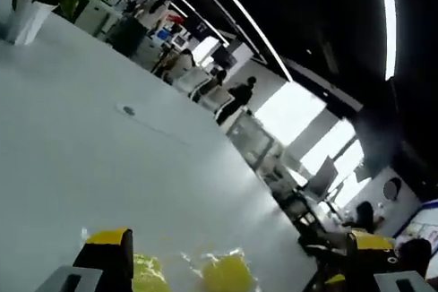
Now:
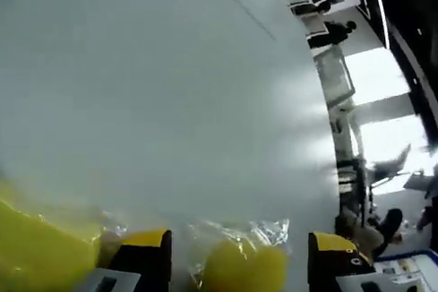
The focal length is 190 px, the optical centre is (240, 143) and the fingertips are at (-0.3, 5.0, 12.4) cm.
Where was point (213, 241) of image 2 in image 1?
[202, 261]
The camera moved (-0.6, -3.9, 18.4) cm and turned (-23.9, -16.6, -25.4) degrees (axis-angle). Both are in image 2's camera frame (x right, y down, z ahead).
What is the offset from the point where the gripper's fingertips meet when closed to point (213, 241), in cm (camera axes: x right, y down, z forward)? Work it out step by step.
Match in image 1: (202, 261)
Lens distortion: too large to triangulate
Depth by eye ~ 14.9 cm
Right of the camera ~ -2.3 cm
Down from the camera ~ 8.5 cm
Offset = (right, down, depth) - fingertips = (-2.3, 8.5, 14.9) - (-0.3, 5.0, 12.4) = (-2.0, 3.5, 2.5) cm
Between the fingers? no
